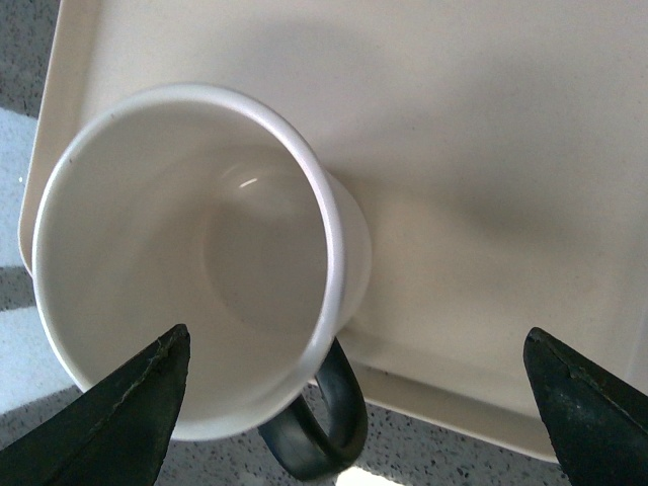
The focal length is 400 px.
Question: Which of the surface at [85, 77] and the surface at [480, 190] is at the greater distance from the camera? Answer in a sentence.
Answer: Of the surface at [85, 77] and the surface at [480, 190], the more distant from the viewpoint is the surface at [85, 77].

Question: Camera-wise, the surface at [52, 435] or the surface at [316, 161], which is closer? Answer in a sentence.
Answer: In this photo, of the surface at [52, 435] and the surface at [316, 161], the one closer to the camera is the surface at [52, 435].

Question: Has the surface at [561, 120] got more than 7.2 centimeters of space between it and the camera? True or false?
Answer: True

